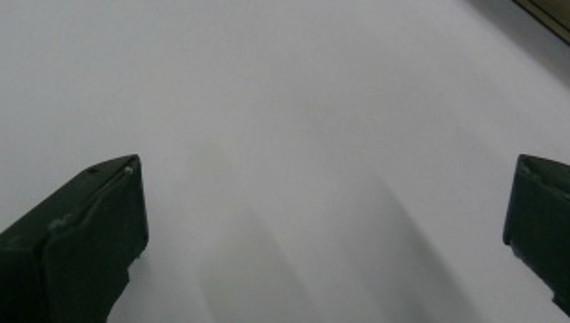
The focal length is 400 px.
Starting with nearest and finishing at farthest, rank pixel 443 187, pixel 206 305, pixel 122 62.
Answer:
pixel 206 305 → pixel 443 187 → pixel 122 62

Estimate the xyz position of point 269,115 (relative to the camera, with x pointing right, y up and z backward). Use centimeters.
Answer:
(-0.6, 1.7, -14.6)

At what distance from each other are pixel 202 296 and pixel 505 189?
10.7 cm

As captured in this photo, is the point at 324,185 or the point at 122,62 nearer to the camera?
the point at 324,185

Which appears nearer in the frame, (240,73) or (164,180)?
(164,180)

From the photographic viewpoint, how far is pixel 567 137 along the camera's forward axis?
0.484 ft

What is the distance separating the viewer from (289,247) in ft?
0.405

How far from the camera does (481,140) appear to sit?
14.5 centimetres

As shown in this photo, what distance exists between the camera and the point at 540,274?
79 millimetres

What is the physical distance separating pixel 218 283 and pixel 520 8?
18.1 cm

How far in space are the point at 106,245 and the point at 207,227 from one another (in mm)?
51

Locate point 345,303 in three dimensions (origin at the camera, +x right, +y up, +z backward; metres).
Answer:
(0.018, -0.041, -0.116)

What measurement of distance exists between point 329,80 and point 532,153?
8.0 cm

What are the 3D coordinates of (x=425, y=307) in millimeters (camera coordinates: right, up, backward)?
(41, -43, -117)

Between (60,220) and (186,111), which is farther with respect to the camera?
(186,111)

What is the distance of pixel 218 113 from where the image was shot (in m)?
0.146

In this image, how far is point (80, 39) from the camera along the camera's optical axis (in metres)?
0.160

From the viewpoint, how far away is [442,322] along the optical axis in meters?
0.115

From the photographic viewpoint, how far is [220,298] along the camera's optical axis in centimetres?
11.5

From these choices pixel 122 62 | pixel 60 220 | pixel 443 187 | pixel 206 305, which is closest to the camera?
pixel 60 220

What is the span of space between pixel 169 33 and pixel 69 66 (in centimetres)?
4.1

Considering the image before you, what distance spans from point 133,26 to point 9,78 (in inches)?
1.98

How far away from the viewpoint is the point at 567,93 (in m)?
0.158
